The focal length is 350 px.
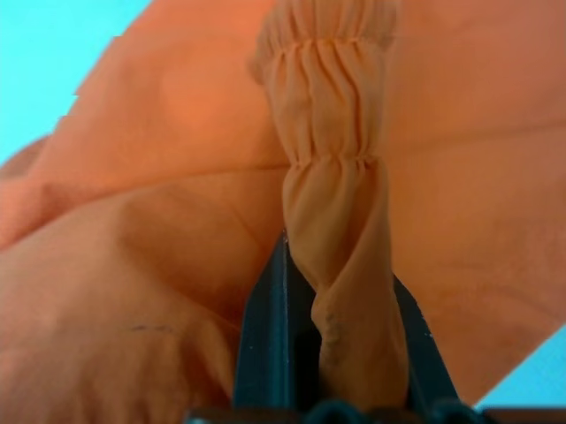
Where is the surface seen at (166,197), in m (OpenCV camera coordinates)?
(-0.029, -0.004, 0.088)

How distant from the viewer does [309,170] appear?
2.61 inches

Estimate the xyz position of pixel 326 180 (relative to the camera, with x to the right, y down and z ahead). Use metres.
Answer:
(0.008, -0.006, 0.063)

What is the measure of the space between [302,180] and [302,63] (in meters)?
0.023

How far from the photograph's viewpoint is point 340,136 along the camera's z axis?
0.065 metres

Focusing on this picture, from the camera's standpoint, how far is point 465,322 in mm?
94

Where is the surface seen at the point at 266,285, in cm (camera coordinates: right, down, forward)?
(-0.3, 1.4, 6.8)

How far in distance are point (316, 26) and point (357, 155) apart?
0.027m

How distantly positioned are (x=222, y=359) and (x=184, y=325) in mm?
10

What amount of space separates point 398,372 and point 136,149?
8.4 cm

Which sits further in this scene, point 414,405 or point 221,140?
point 221,140

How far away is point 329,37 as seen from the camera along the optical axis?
6.8 centimetres

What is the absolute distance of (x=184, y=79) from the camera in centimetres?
10.3

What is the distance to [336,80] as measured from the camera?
6.6 centimetres

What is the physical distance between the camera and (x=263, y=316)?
6.4 cm

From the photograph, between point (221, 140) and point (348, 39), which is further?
point (221, 140)

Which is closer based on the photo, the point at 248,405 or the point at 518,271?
the point at 248,405

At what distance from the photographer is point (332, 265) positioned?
0.063m

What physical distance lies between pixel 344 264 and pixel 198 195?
1.77 inches

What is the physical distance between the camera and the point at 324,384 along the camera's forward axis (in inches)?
2.38
